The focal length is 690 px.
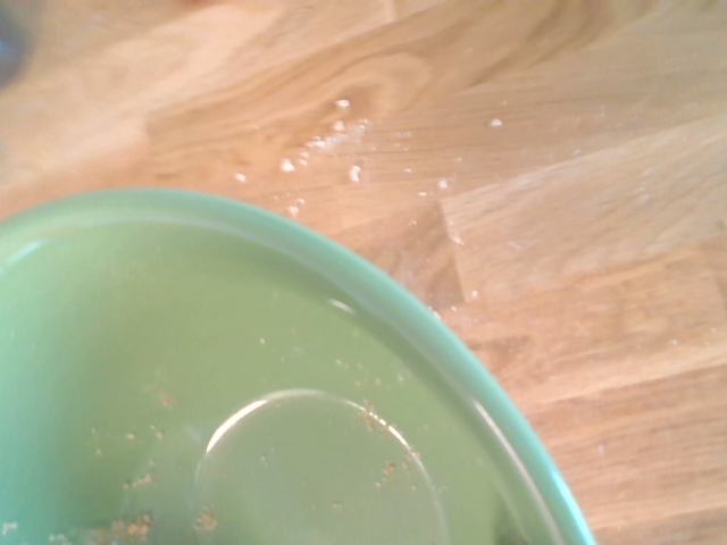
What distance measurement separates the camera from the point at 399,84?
13.30 inches

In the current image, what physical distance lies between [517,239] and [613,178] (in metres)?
0.048

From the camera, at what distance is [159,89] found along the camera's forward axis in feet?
1.233

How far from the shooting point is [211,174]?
354 millimetres

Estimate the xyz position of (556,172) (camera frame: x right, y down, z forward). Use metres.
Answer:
(0.084, -0.042, 0.305)

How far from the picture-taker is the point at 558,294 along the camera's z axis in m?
0.291

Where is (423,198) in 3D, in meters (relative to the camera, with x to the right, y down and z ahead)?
(0.027, -0.032, 0.319)

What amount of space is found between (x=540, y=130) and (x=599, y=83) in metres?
0.033

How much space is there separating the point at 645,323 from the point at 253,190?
19.1 cm

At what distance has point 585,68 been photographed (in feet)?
1.031

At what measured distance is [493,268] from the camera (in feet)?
0.990

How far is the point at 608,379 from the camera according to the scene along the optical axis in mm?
277

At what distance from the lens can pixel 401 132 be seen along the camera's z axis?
331 mm

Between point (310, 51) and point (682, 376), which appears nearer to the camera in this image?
point (682, 376)

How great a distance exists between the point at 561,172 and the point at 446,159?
0.170 ft

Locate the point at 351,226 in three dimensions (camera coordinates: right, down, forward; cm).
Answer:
(-0.6, -1.9, 32.6)

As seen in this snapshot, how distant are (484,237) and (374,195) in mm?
57

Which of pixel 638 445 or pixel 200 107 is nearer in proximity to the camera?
pixel 638 445

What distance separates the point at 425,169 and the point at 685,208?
112 millimetres

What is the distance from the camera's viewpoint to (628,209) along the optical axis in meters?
0.292

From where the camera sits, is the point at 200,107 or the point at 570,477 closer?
the point at 570,477
